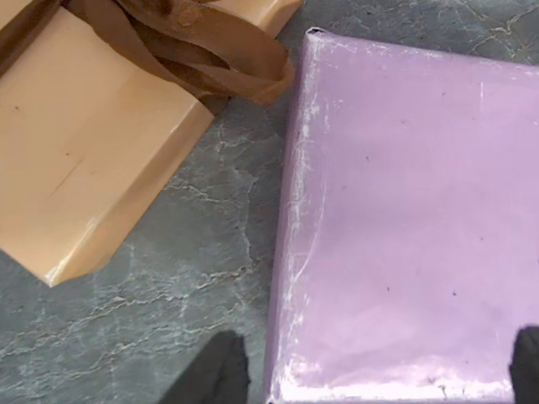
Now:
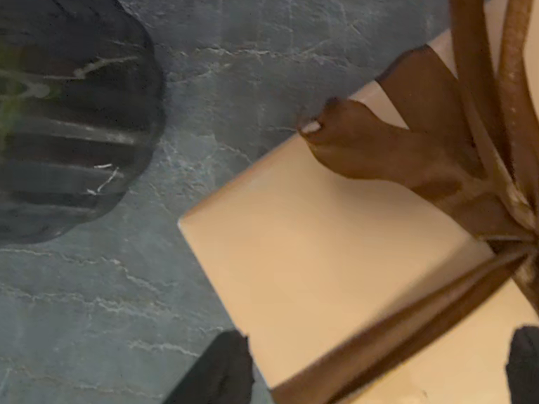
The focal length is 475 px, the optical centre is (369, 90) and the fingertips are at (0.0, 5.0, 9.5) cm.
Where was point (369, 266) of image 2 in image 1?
out of view
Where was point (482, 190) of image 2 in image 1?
out of view
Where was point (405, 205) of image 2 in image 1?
out of view
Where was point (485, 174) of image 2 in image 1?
out of view
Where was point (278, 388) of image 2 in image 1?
out of view
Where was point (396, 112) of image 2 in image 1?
out of view
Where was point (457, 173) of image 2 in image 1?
out of view
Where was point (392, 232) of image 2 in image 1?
out of view
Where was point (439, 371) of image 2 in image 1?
[23, 88]
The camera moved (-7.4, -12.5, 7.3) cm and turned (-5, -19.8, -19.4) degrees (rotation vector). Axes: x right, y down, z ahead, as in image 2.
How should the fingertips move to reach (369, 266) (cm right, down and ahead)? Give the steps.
In image 1: out of view, so can't triangulate
Estimated depth ≈ 14.1 cm
Right of the camera ≈ 0.0 cm
Down from the camera ≈ 4.9 cm
From the fingertips = (right, down, depth) − fingertips = (0.0, 4.9, 14.1) − (0.0, 5.0, 9.5) = (0.0, -0.1, 4.6) cm
Between the fingers? no
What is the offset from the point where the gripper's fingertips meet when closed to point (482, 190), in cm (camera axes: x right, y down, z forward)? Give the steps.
In image 1: out of view, so can't triangulate
Estimated depth ≈ 13.7 cm
Right of the camera ≈ 3.3 cm
Down from the camera ≈ 2.7 cm
From the fingertips = (right, down, depth) − fingertips = (3.3, 2.7, 13.7) − (0.0, 5.0, 9.5) = (3.3, -2.3, 4.2) cm
Between the fingers? no
